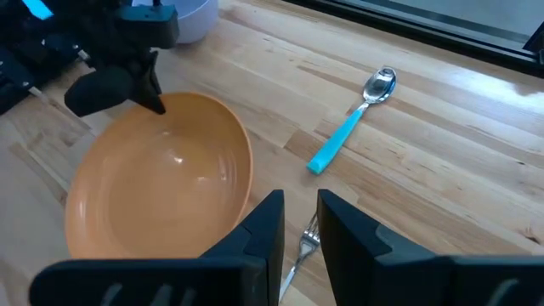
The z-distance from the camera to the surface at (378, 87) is 397 millimeters.
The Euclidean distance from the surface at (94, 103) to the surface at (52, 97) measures 322 millimeters.
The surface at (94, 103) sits 291 millimeters from the camera.
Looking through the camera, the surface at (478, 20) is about 1691 millimeters away.
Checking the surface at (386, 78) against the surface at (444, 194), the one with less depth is the surface at (444, 194).
